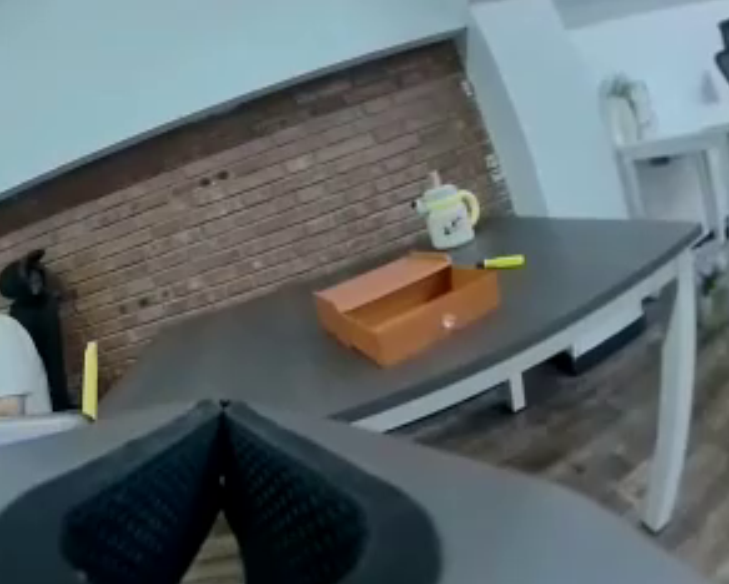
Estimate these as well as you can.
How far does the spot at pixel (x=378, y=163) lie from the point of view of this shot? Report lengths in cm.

around 139.9 cm

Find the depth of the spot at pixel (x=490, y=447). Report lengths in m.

around 1.396 m

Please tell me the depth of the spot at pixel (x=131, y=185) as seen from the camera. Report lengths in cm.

around 114.5 cm

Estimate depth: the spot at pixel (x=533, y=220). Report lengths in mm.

around 1079 mm

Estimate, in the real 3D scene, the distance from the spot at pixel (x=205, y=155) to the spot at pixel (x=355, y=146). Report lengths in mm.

around 561 mm

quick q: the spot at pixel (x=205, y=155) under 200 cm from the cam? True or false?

true

